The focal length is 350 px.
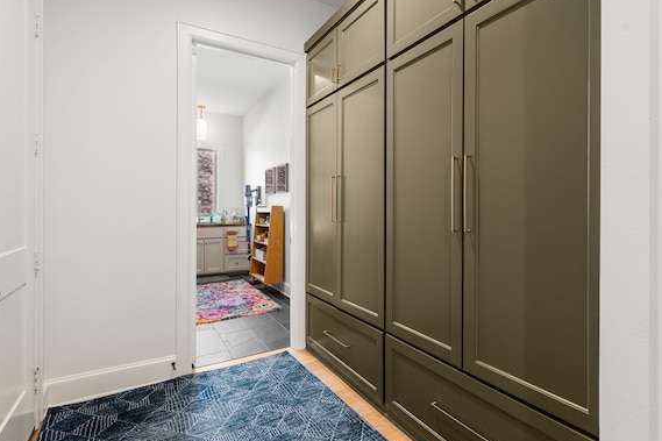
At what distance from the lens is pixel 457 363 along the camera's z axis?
1.53m

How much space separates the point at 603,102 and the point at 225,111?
253 inches

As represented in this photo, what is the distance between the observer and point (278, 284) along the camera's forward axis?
498 centimetres

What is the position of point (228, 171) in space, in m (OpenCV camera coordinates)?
(-1.94, -0.94, 6.78)

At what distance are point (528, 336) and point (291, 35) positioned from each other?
2.70 meters

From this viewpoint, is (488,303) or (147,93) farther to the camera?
(147,93)

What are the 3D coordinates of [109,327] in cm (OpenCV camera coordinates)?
(-140, 68, 230)

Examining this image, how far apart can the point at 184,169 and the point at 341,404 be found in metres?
1.84

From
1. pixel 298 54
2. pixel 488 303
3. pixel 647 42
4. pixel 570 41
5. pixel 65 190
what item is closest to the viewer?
pixel 647 42

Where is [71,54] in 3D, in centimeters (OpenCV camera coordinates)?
(-157, -101, 216)

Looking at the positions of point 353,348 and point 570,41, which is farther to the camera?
point 353,348

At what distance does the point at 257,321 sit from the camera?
3648mm

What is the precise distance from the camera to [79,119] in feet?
7.20

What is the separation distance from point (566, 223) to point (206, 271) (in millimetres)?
5617

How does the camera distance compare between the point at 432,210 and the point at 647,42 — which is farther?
the point at 432,210

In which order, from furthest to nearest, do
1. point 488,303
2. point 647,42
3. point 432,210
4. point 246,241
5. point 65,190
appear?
point 246,241 > point 65,190 > point 432,210 > point 488,303 > point 647,42

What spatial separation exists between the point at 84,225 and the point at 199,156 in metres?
4.69

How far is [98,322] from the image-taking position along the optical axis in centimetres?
227

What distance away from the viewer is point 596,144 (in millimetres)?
1044

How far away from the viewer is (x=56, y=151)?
2.15 metres

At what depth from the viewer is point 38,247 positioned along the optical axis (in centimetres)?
202

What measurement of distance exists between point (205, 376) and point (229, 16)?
2582 mm

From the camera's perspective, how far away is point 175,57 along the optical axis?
2420 mm
